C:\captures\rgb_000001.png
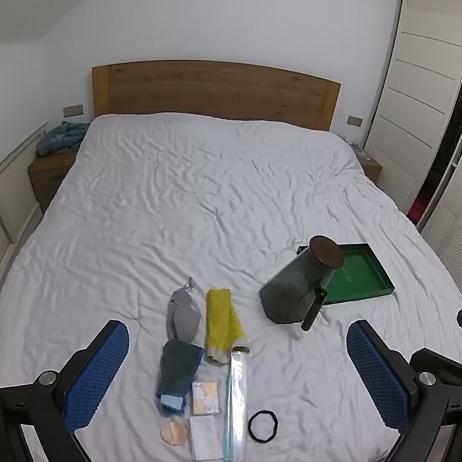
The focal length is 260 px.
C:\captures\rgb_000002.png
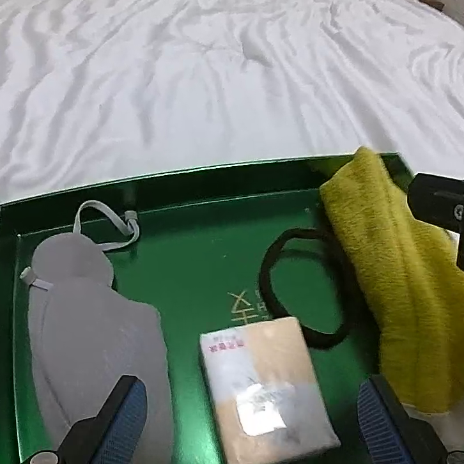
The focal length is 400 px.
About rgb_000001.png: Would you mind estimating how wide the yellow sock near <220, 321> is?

8.5 cm

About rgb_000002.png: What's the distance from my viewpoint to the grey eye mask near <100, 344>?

17.0 cm

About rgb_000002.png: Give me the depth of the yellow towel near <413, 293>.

20.7 cm

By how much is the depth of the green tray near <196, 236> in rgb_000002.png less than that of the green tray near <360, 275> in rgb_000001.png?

55.6 cm

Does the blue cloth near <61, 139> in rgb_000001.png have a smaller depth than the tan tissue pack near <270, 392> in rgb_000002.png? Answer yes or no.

no

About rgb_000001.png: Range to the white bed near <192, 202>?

95.3 cm

